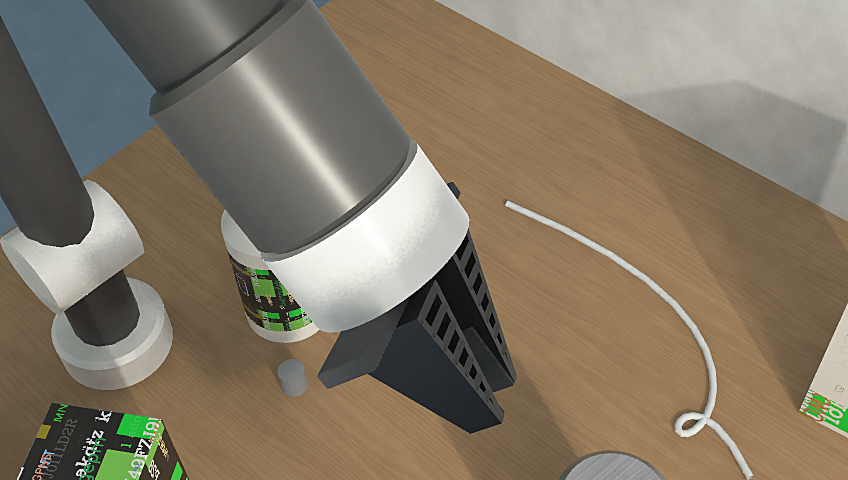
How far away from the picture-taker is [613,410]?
29.97 inches

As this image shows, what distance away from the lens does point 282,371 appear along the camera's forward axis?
768mm

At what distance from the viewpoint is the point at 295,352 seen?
31.57 inches

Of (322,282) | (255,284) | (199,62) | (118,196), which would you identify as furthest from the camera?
(118,196)

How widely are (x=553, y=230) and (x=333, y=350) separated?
0.55 m

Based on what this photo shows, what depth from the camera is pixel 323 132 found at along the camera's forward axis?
31.3 centimetres

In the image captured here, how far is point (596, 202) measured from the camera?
2.888 feet

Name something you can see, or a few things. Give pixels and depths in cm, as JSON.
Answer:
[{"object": "cylinder", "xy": [292, 377], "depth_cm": 76.5}]

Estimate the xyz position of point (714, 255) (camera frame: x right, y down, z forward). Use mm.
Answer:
(224, 12, 842)

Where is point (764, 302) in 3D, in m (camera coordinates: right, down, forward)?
(0.253, 0.046, 0.813)

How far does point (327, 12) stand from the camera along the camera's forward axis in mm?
1042

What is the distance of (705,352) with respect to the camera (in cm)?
78.3

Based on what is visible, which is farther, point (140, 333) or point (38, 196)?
point (140, 333)

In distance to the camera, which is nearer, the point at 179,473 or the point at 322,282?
the point at 322,282

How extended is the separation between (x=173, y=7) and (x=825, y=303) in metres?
0.64

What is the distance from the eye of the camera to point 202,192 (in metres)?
0.90

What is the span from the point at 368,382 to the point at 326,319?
45.1cm

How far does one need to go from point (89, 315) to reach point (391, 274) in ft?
1.54
